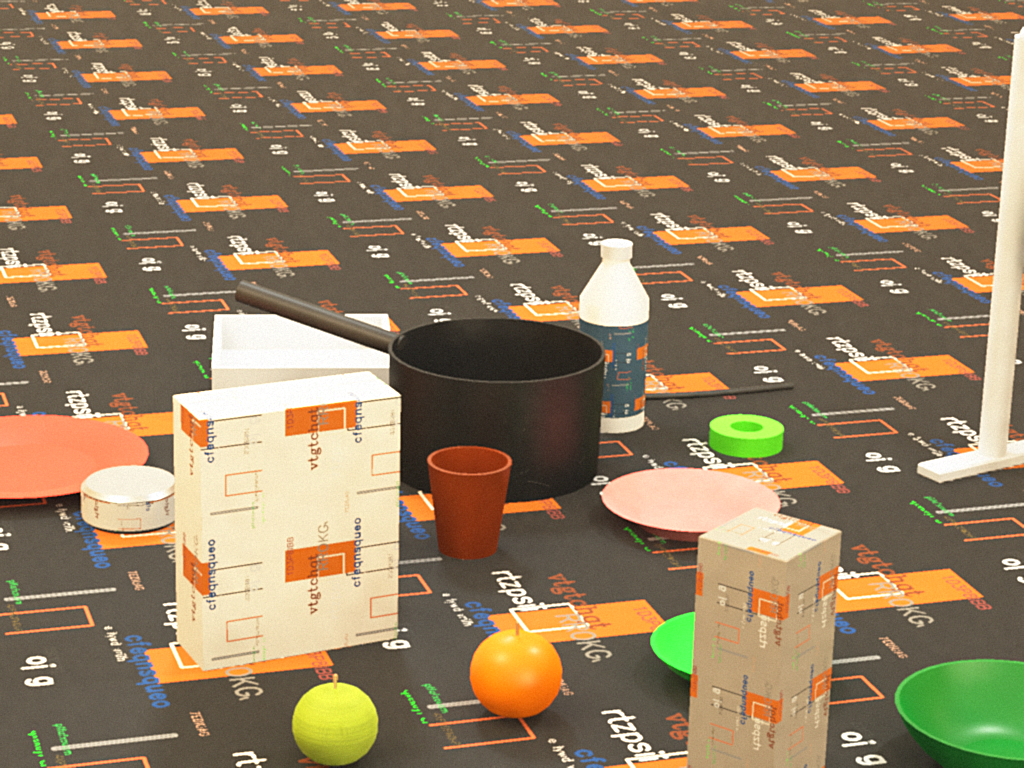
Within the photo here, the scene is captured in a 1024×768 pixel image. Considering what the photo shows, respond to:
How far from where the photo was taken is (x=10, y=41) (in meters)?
4.301

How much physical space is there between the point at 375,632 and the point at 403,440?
0.358m

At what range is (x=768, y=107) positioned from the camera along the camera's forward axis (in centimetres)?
395.5

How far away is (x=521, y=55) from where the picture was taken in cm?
430.2

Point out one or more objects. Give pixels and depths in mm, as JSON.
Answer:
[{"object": "bottle", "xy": [619, 335], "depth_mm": 2458}, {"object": "can", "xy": [129, 500], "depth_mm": 2191}]

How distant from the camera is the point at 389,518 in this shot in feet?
6.478

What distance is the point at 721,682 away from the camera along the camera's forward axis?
1.725 meters

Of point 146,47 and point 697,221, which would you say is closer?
point 697,221

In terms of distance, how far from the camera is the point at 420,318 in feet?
9.307

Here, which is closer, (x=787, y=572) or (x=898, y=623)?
(x=787, y=572)

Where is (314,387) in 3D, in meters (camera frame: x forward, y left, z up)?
(1.957, 0.151, -0.003)

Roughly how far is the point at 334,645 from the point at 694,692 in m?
0.359

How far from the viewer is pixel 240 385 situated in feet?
8.319

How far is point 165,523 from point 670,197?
133.7cm

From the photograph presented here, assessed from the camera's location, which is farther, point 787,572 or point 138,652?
point 138,652

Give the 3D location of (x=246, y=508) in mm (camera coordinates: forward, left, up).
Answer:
(1917, 199, -93)

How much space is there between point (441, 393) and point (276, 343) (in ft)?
1.550

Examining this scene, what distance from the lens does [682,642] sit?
198.9cm
